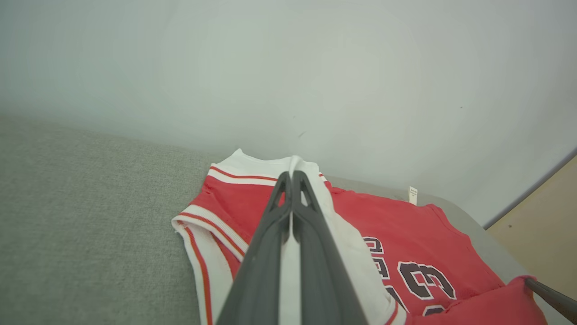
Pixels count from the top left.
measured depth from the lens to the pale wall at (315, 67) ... 39.2cm
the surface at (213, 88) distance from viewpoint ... 37.0cm
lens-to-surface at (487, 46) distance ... 43.3cm
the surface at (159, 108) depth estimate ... 36.6cm
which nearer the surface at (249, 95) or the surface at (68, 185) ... the surface at (68, 185)
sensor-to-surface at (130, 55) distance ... 31.3cm
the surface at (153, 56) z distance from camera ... 32.2cm
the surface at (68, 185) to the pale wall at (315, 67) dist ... 37.6cm
